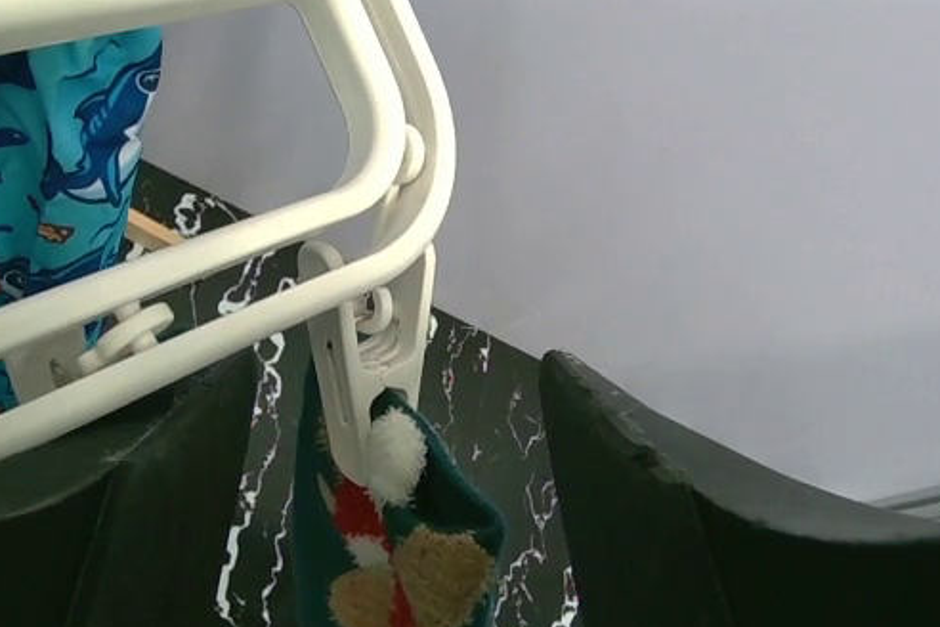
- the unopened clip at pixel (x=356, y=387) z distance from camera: 144 mm
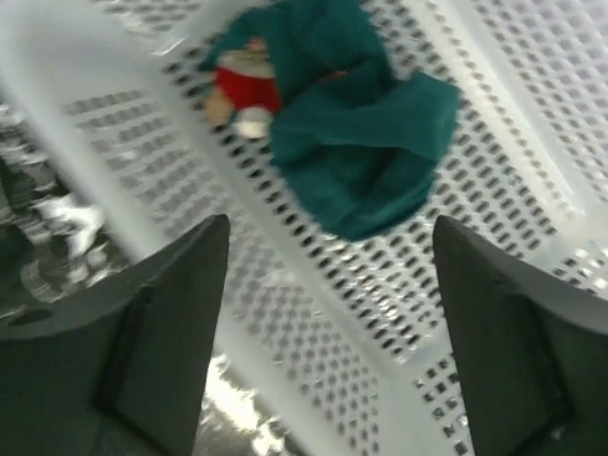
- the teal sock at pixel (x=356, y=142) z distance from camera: 253 mm
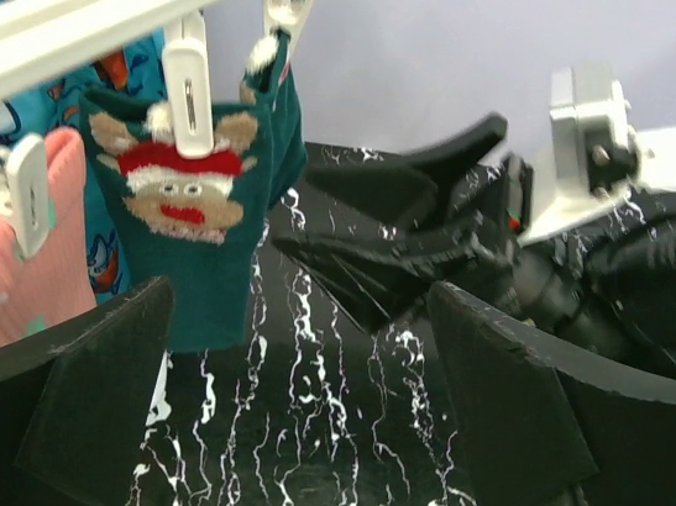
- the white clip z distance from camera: 171 mm
